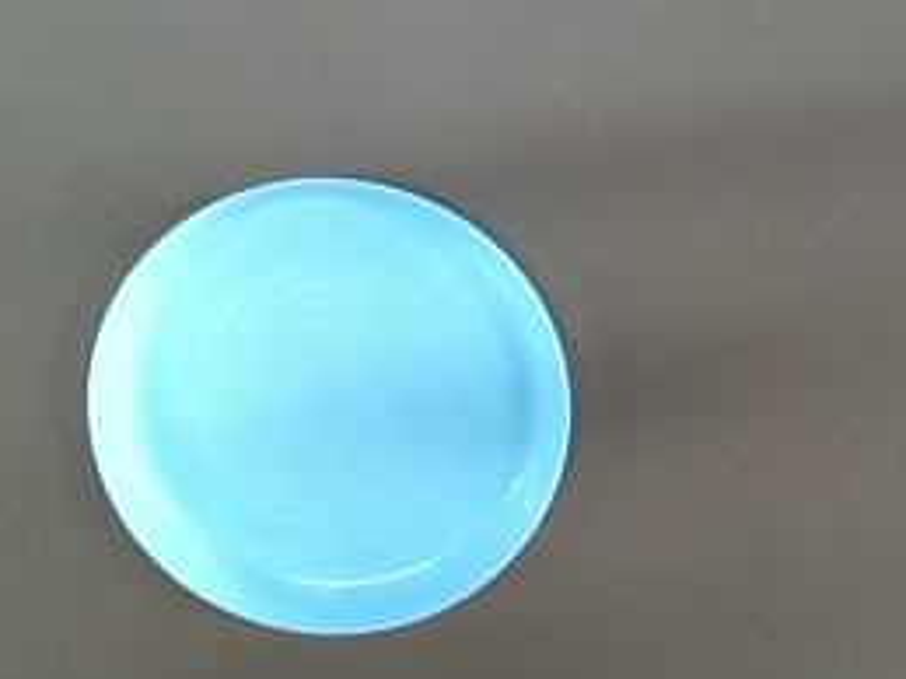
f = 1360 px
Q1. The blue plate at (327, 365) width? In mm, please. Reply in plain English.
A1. Maybe 184 mm.

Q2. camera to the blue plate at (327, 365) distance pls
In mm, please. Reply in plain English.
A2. Estimated at 532 mm.

